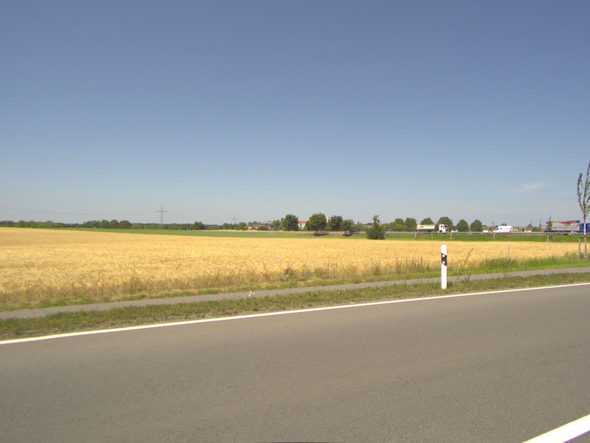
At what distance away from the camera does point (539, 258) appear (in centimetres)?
2066

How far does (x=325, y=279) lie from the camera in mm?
13876

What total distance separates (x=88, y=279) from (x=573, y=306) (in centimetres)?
1306

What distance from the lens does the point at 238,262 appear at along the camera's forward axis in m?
14.3

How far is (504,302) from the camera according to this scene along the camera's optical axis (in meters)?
6.87

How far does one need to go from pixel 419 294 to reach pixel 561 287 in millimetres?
4069

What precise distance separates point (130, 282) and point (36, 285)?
2.60 meters

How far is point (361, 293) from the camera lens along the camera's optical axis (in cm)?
755

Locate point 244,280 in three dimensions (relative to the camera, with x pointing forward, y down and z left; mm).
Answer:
(13897, 2173, 1923)

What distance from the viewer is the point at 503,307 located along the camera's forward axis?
6448 millimetres

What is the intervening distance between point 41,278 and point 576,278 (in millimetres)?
16227

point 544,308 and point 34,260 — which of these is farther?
point 34,260

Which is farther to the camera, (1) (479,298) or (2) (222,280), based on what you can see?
(2) (222,280)

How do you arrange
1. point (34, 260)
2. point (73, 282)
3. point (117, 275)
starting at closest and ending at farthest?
point (73, 282) → point (117, 275) → point (34, 260)

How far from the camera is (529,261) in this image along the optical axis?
20.1m

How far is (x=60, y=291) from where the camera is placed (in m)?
11.8

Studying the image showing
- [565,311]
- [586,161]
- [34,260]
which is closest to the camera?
[565,311]

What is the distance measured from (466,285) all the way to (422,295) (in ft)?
5.84

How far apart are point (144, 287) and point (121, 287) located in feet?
2.29

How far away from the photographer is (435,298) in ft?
23.3

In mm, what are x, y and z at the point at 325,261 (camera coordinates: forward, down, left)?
(16232, 1712, -1354)

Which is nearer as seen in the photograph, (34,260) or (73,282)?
(73,282)

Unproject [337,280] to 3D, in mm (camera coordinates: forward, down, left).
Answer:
(13983, 2188, -1631)
